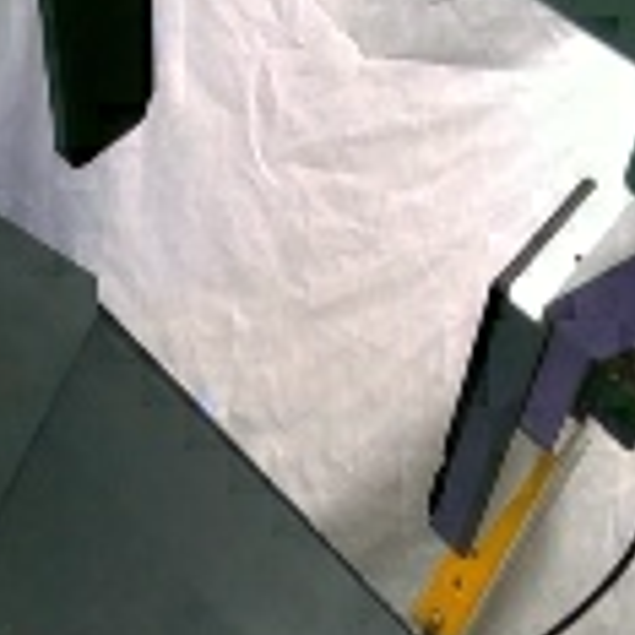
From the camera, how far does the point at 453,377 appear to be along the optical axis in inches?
25.31

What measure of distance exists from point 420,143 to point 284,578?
303 mm

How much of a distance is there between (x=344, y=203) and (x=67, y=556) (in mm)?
321

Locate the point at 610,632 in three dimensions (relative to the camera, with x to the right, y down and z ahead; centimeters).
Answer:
(18.9, 15.4, 56.2)

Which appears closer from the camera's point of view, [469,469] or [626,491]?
[469,469]

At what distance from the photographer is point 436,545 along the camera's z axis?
0.62m

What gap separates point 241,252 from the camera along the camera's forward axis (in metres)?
0.73

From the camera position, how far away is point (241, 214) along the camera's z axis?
73.8 centimetres

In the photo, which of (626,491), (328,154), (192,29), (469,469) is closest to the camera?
(469,469)

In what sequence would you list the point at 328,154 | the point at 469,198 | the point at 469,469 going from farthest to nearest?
the point at 328,154
the point at 469,198
the point at 469,469

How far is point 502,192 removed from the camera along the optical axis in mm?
668

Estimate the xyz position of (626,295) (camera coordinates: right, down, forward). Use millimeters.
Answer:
(35, -2, 104)

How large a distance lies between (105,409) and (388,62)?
321 mm

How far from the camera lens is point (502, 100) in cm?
68.7

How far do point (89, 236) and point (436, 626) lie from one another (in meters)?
0.43

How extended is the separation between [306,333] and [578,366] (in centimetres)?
58.4

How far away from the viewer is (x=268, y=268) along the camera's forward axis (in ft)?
2.35

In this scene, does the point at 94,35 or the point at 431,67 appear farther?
the point at 431,67

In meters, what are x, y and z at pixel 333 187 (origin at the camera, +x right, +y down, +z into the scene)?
(0.011, -0.078, 0.716)

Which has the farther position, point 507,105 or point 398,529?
point 507,105

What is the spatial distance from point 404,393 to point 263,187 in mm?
188

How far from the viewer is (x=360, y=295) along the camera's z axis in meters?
0.68

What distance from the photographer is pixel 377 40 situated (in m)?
0.74
